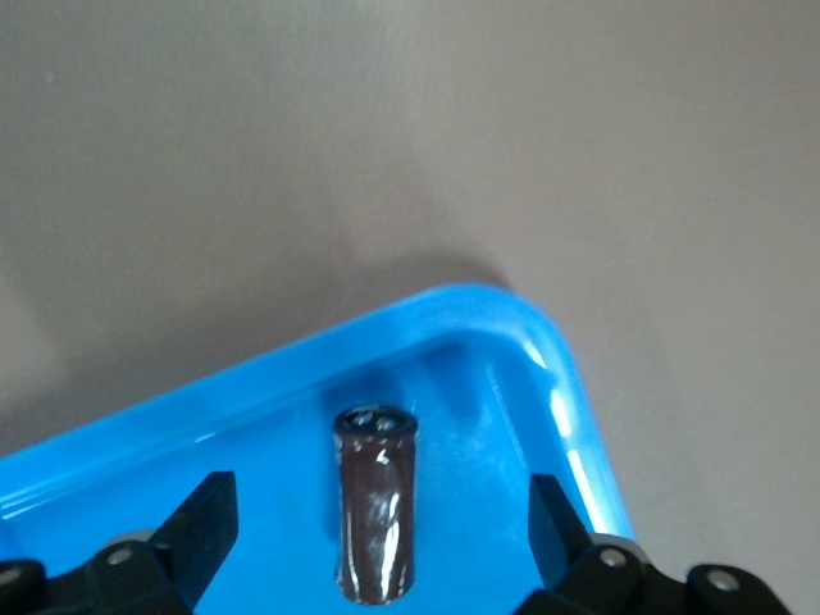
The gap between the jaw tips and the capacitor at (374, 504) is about 5 mm.
